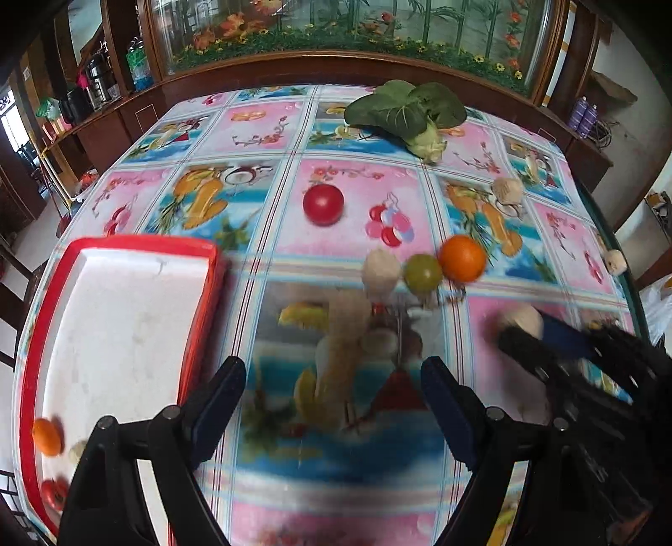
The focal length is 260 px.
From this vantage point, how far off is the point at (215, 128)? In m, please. 0.285 metres
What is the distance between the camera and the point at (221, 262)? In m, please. 0.152 metres
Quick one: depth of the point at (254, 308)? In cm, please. 16.2 centimetres
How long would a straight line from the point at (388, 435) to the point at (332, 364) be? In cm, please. 5.3 centimetres
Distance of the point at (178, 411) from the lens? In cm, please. 6.8 centimetres
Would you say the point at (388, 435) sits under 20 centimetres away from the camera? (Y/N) Y
